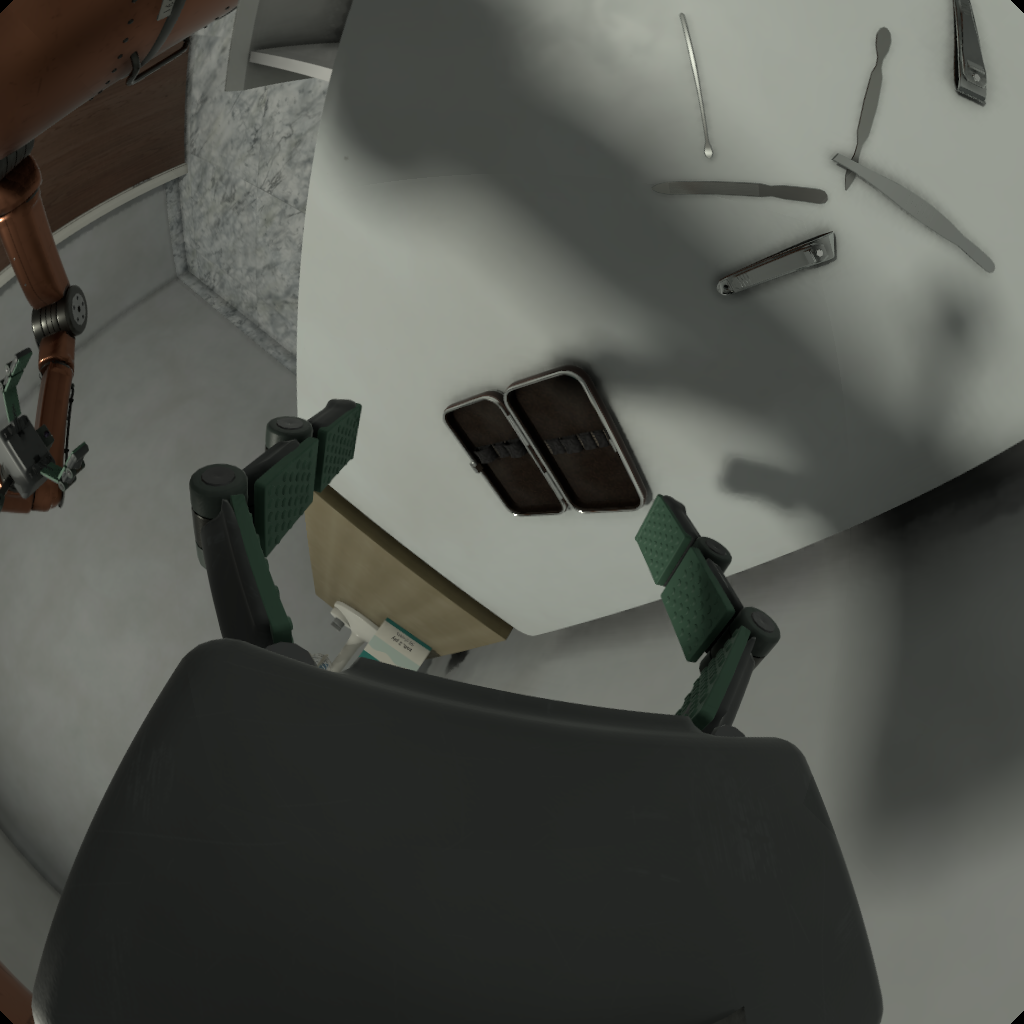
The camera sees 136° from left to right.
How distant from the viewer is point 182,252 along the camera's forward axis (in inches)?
62.54

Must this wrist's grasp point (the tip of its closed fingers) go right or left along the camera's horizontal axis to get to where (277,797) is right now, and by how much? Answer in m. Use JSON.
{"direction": "left", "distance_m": 0.019}

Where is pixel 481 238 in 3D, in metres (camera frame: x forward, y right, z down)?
(0.192, -0.016, -0.142)

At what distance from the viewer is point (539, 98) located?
12.3 centimetres

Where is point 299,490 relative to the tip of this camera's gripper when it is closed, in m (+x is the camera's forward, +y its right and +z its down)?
(-0.051, -0.062, 0.006)

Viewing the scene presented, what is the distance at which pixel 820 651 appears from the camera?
203 millimetres

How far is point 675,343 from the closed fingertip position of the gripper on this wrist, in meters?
0.107

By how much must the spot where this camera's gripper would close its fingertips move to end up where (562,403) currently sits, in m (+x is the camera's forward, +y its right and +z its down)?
(0.079, 0.032, -0.052)

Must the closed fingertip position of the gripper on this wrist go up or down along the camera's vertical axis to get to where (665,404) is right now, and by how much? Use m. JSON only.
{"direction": "up", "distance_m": 0.045}

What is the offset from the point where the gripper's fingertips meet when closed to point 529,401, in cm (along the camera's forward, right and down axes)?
(9.1, 1.3, -5.6)

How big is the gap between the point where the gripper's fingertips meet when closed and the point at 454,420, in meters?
0.155

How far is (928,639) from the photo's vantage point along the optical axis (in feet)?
0.450

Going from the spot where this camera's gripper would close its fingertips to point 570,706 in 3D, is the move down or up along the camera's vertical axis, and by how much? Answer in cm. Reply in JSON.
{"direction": "down", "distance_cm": 4.0}

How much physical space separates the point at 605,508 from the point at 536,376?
10.4 centimetres

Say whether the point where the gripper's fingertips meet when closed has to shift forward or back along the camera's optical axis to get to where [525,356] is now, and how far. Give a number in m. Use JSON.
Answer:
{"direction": "forward", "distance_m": 0.069}

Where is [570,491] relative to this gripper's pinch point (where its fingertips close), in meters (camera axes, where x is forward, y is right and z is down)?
(0.132, 0.043, -0.002)

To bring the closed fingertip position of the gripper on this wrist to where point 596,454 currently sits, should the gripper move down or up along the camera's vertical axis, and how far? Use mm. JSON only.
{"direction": "up", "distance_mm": 23}

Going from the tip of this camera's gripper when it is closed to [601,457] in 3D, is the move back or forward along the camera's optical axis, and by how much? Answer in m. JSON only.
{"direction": "forward", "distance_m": 0.095}

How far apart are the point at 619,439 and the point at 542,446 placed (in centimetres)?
5.8

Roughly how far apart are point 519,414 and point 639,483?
87mm
